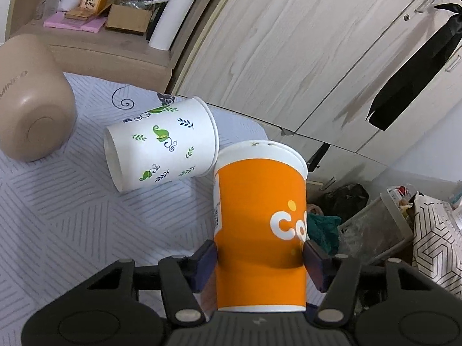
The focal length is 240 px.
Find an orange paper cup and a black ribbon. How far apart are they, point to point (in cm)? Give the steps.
Orange paper cup: pixel (259, 185), depth ≈ 15.5 cm
Black ribbon: pixel (414, 75), depth ≈ 49.7 cm
Gap across the image ≈ 51.9 cm
Depth gap = 49.7 - 15.5 = 34.2 cm
Total distance = √(gap across the image² + depth gap²) = √(51.9² + 34.2²) = 62.2 cm
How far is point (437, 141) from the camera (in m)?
0.986
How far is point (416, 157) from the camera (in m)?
1.092
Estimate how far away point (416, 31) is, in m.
0.477
